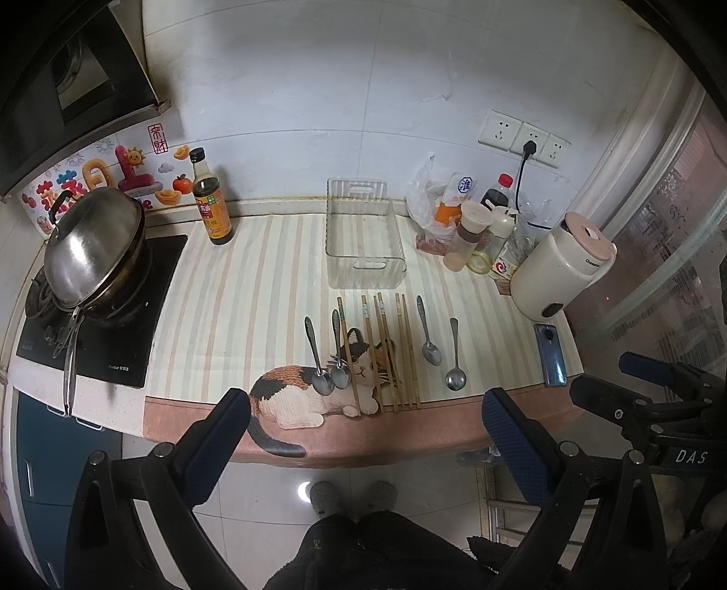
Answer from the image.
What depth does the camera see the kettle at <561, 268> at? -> Approximately 45.3cm
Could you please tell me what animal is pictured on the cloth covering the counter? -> The cloth shows a cat lying down, with white, black and orange patches.
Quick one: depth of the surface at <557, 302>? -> Approximately 51.1cm
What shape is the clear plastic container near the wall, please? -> It is a rectangular, open-topped box.
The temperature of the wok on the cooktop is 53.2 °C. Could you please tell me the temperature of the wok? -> 53.2 °C
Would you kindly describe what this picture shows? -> It shows a kitchen counter with spoons, chopsticks, a clear plastic container, bottles, a cream-coloured appliance and a wok on a black cooktop, with gripper arms in the foreground.
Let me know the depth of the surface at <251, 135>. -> Approximately 47.2cm
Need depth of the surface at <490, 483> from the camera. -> Approximately 104.2cm
